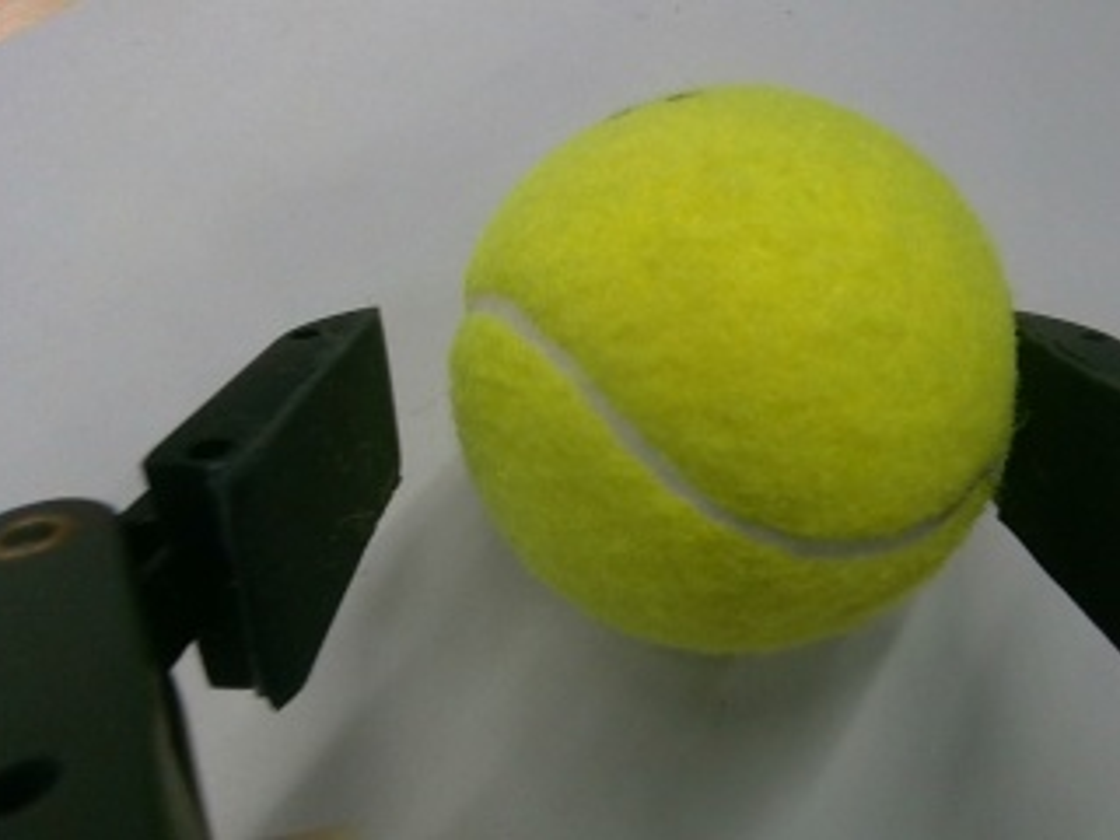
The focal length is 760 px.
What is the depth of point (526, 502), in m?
0.08
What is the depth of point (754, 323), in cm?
6.3
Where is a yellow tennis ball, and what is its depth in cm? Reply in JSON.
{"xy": [736, 369], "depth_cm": 6.3}
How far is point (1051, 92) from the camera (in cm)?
17.4
